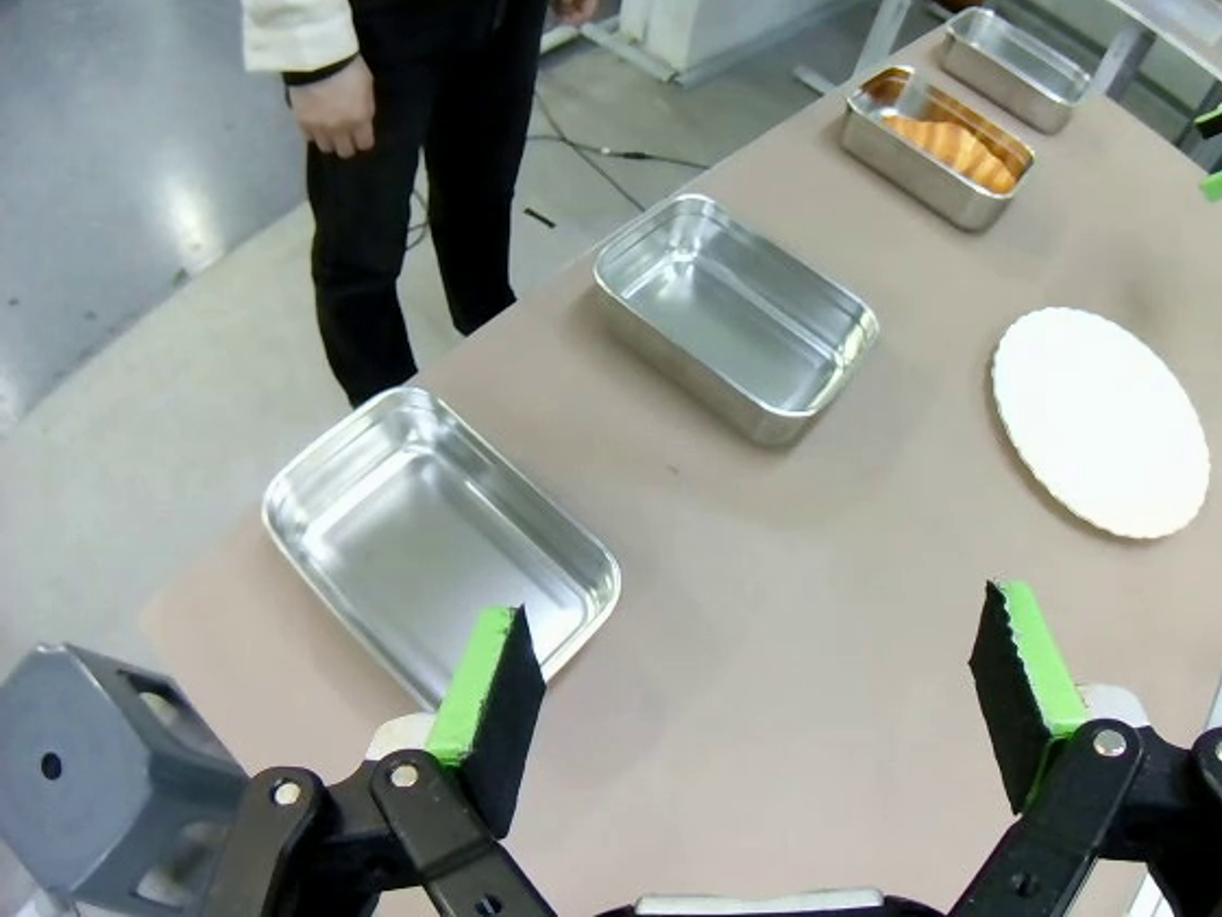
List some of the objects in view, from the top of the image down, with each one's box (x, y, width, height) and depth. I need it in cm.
- rectangular metal tray: [941, 7, 150, 126]; 80.5 cm
- rectangular metal tray: [841, 65, 194, 166]; 69.9 cm
- croissant: [884, 115, 131, 79]; 71.0 cm
- rectangular metal tray: [595, 194, 283, 250]; 57.6 cm
- white round plate: [993, 307, 216, 231]; 60.5 cm
- rectangular metal tray: [264, 388, 357, 318]; 45.1 cm

